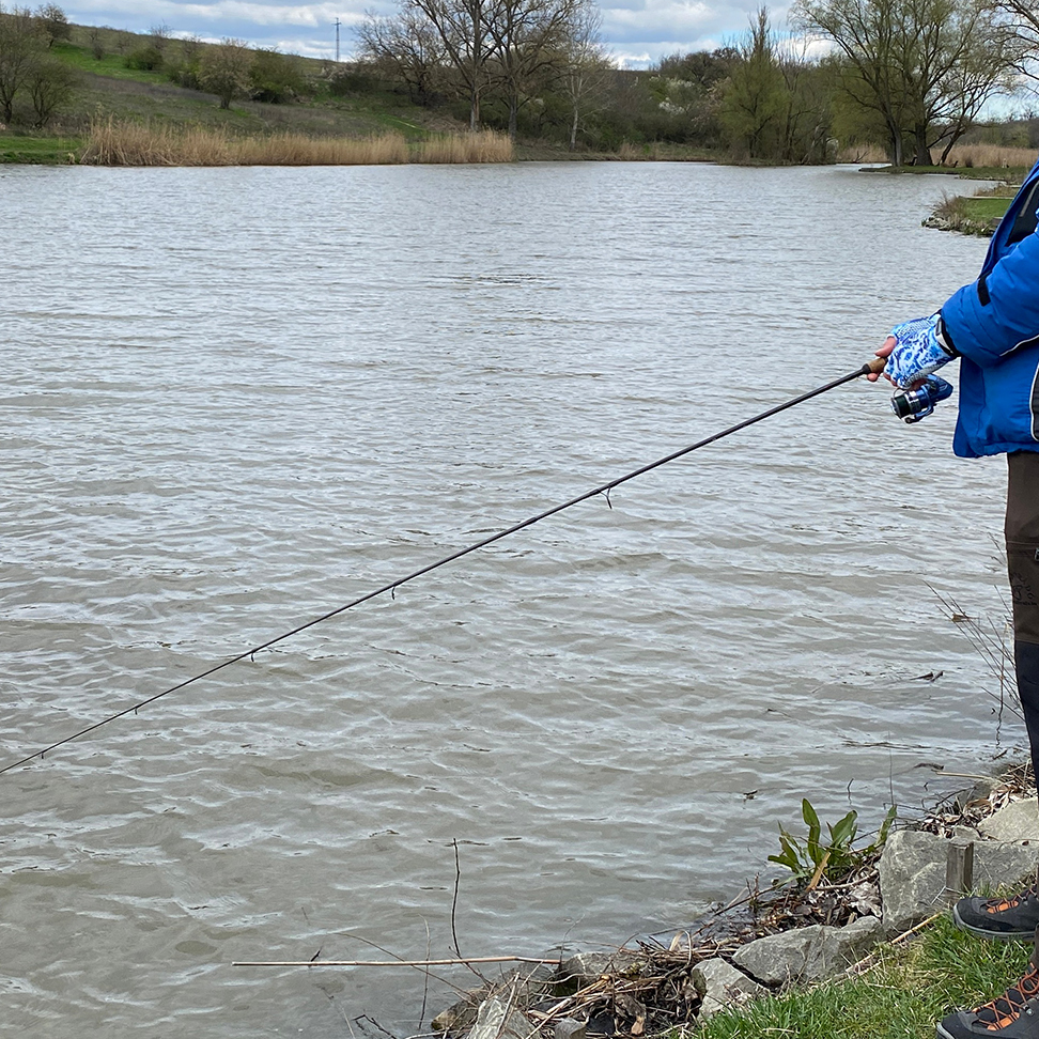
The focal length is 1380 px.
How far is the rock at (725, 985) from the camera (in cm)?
385.4
